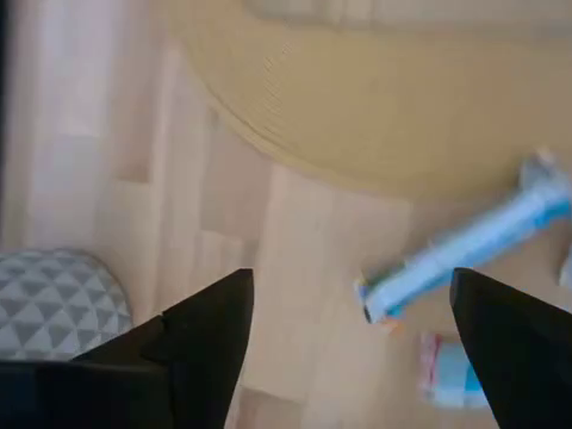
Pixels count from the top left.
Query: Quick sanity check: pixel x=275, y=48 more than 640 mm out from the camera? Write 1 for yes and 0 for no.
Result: 0
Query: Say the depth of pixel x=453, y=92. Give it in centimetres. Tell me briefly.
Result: From where the picture was taken, pixel x=453, y=92 is about 22.7 cm away.
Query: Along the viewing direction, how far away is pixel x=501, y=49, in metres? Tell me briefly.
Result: Relative to the camera, pixel x=501, y=49 sits at a depth of 0.220 m.
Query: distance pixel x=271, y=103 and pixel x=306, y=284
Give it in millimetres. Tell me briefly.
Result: In the real scene, pixel x=271, y=103 and pixel x=306, y=284 are separated by 123 mm, point to point.
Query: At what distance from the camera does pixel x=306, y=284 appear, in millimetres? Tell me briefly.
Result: Relative to the camera, pixel x=306, y=284 sits at a depth of 258 mm.
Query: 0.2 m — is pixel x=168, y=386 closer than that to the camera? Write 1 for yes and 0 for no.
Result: 1
